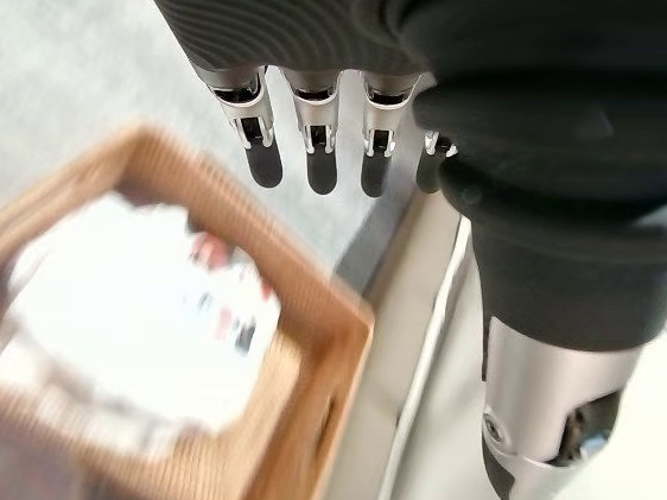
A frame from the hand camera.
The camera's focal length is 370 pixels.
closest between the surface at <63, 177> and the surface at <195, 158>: The surface at <63, 177>.
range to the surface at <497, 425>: 83 mm.
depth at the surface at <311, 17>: 72 mm.
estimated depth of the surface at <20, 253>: 356 mm.
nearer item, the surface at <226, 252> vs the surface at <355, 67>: The surface at <355, 67>.
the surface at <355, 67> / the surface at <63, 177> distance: 371 mm.
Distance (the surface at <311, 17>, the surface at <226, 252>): 409 mm.
